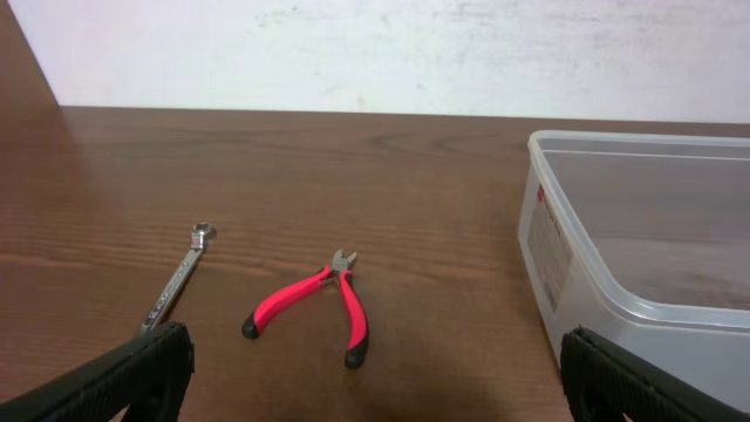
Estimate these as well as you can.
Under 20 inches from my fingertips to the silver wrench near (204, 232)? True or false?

True

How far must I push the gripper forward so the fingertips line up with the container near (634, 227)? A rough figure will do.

9 inches

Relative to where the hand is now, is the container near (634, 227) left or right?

Right

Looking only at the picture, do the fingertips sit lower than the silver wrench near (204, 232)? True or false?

True

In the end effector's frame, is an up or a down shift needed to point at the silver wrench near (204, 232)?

Down

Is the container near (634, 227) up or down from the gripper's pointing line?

Down

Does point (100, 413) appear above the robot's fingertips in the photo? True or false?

False

